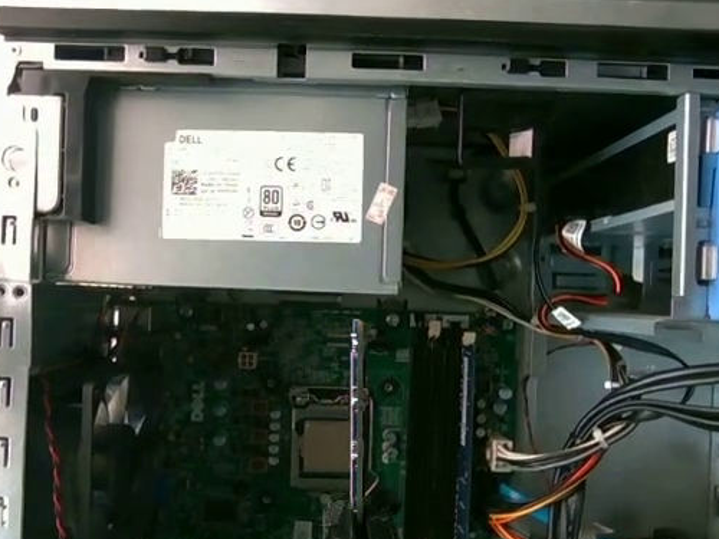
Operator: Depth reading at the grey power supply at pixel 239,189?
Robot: 22.1 centimetres
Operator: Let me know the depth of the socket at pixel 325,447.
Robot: 35.1 centimetres
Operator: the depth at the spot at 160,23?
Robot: 20.8 centimetres
